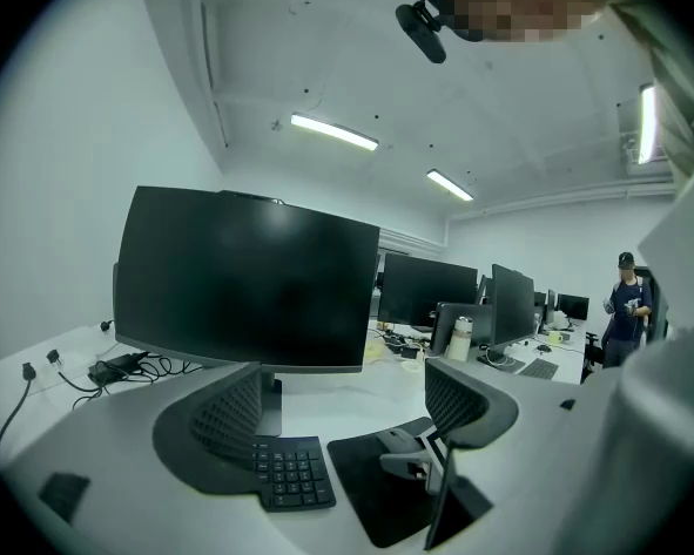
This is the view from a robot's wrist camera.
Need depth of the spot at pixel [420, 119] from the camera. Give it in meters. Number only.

1.969

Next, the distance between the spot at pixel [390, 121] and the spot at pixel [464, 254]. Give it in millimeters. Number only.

3356

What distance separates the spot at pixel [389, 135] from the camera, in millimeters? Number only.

2416

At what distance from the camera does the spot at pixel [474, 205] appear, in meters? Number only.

3.595

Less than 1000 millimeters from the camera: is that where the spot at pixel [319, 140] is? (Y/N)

N.

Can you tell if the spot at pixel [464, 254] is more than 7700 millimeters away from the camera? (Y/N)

N.

